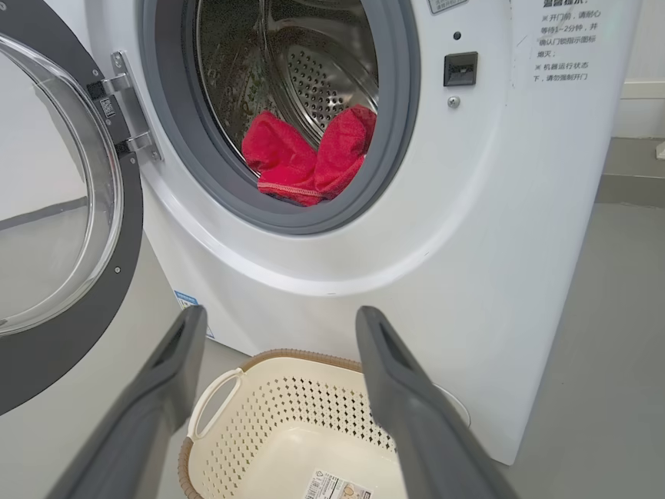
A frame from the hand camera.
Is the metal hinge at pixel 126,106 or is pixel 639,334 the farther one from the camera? Pixel 639,334
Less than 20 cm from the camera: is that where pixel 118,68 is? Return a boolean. False
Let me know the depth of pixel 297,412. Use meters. 0.584 m
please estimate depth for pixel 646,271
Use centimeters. 84.0 cm
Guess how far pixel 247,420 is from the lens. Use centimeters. 53.0 cm
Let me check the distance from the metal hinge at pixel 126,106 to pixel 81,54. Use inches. 3.0 in
